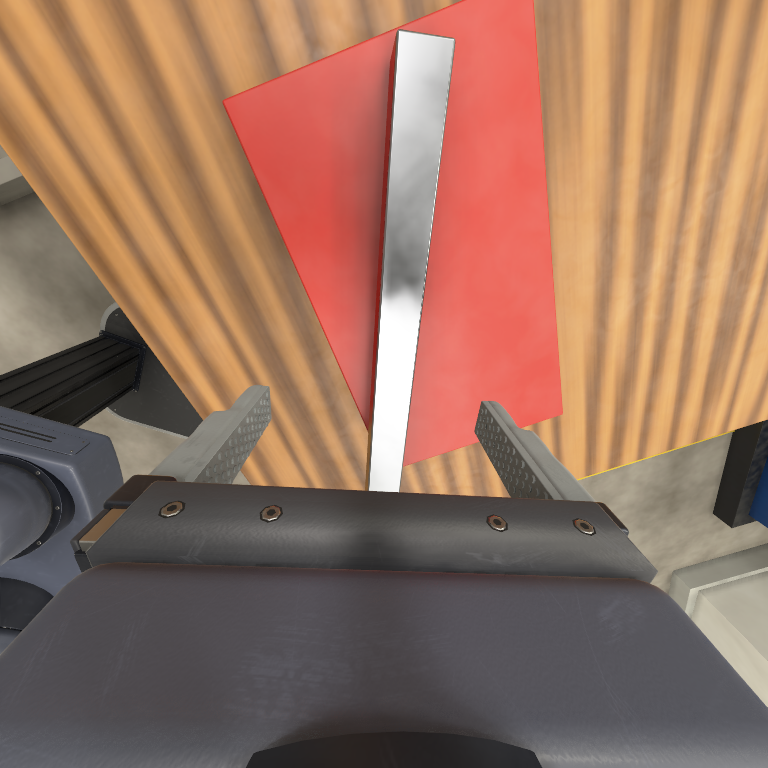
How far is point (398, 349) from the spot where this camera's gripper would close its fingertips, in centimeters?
10.8

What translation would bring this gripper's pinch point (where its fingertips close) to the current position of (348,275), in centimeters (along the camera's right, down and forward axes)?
(-2.7, -10.8, 10.1)

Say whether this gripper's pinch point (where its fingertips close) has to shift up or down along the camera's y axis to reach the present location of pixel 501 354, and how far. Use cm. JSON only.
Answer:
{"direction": "up", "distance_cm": 4.4}

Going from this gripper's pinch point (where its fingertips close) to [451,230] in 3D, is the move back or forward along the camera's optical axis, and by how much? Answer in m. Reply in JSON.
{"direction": "forward", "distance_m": 0.093}

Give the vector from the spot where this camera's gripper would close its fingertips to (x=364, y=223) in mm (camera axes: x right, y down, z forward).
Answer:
(-12, -145, 85)

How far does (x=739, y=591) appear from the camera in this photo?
2186 mm

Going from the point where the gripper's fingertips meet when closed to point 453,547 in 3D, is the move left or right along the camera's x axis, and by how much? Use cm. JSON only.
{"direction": "right", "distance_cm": 1.8}

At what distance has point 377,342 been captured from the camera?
0.257 m

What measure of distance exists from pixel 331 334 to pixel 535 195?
0.687ft

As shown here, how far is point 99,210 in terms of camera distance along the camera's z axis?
325 mm

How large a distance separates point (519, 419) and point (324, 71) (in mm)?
352

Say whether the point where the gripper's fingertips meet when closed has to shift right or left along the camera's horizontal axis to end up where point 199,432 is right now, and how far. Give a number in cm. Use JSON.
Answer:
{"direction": "left", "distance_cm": 6.4}

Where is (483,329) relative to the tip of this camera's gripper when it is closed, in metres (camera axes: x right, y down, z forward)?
(0.102, -0.067, 0.135)

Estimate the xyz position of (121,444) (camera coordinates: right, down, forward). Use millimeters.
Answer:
(-1234, 284, 1425)

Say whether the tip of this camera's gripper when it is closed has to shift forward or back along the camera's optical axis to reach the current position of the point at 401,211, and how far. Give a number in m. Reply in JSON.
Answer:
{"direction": "forward", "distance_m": 0.052}

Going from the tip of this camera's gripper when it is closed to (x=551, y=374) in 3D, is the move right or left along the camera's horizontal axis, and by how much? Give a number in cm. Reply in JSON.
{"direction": "right", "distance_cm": 18.5}

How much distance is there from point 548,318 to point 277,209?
0.264m

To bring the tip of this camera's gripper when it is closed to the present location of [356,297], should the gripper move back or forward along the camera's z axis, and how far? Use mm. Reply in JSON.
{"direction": "forward", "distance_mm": 110}

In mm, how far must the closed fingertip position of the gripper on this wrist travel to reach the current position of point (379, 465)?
166

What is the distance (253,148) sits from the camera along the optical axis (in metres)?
0.220
